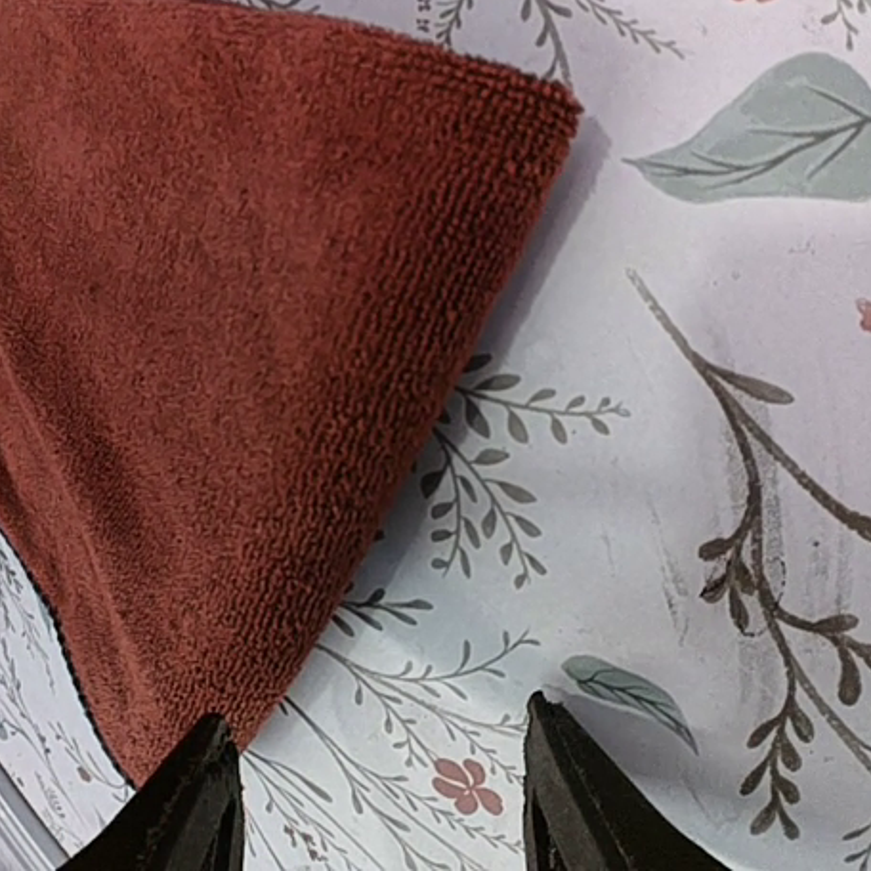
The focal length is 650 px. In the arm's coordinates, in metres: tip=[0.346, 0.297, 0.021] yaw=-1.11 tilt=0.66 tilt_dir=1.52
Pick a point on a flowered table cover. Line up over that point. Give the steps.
Flowered table cover: pixel (686, 516)
Where the gripper would land: (431, 697)
Gap right in the picture ≈ 0.039 m
Gap up in the picture ≈ 0.039 m
Picture right, in the arm's axes = (cos(yaw), sin(yaw)) = (cos(-1.11), sin(-1.11)) = (0.445, -0.896)
Picture up, in the arm's axes = (-sin(yaw), cos(yaw)) = (0.896, 0.445)
Move = gap right · picture right + gap up · picture up = 0.039 · (0.445, -0.896) + 0.039 · (0.896, 0.445) = (0.052, -0.018) m
New position = tip + move = (0.346, 0.297) + (0.052, -0.018) = (0.398, 0.279) m
Distance to move = √(0.052² + (-0.018)²) = 0.055 m
Lined up before moving (within 0.02 m)? 0.055 ≥ 0.02, so no
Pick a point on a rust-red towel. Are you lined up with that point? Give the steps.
Rust-red towel: pixel (193, 245)
Where the gripper would land: (431, 697)
Gap right in the picture ≈ -0.040 m
Gap up in the picture ≈ 0.079 m
Picture right, in the arm's axes = (cos(yaw), sin(yaw)) = (cos(-1.11), sin(-1.11)) = (0.445, -0.896)
Picture up, in the arm's axes = (-sin(yaw), cos(yaw)) = (0.896, 0.445)
Move = gap right · picture right + gap up · picture up = -0.040 · (0.445, -0.896) + 0.079 · (0.896, 0.445) = (0.053, 0.071) m
New position = tip + move = (0.346, 0.297) + (0.053, 0.071) = (0.399, 0.368) m
Distance to move = √(0.053² + 0.071²) = 0.089 m
Lined up (within 0.02 m)? 0.089 ≥ 0.02, so no
